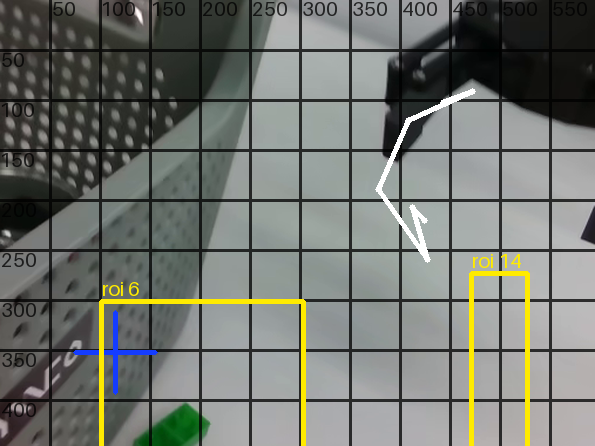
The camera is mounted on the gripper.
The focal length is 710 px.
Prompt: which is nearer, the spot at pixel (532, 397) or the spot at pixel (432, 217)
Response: The spot at pixel (532, 397)

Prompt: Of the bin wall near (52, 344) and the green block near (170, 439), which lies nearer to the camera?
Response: The bin wall

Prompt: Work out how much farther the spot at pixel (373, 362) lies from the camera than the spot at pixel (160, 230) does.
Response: 14.8 cm

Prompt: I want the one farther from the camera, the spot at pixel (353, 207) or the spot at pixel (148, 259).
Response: The spot at pixel (353, 207)

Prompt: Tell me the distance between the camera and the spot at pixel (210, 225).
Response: 31.4 cm

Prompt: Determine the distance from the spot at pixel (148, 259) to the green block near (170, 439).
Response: 10.1 cm

